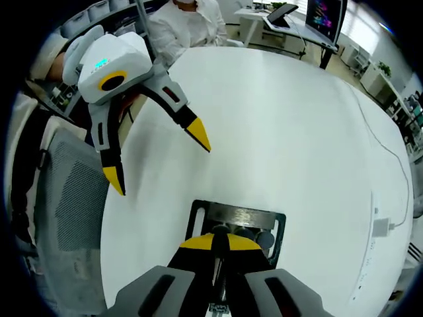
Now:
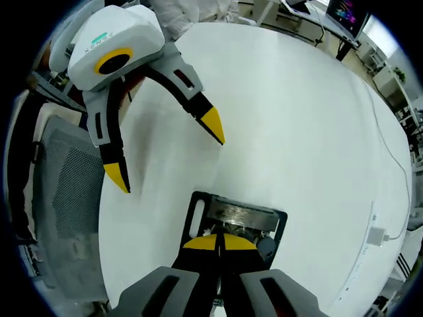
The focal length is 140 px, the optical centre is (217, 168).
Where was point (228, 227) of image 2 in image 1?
[228, 227]
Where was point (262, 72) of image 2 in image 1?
[248, 88]
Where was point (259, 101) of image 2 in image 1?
[247, 114]
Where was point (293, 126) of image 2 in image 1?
[281, 132]
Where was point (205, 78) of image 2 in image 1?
[197, 97]
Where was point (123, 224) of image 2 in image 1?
[124, 237]
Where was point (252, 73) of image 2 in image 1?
[240, 89]
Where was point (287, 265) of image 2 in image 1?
[293, 265]
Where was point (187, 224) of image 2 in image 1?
[187, 232]
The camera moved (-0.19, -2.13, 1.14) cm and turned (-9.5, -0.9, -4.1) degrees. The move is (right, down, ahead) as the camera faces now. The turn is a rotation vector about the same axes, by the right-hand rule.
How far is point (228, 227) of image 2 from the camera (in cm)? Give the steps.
Match in image 1: (228, 227)
Lens distortion: too large to triangulate
Depth: about 13.4 cm
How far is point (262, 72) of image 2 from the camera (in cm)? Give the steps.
Match in image 1: (248, 88)
Lens distortion: too large to triangulate
Depth: about 21.5 cm
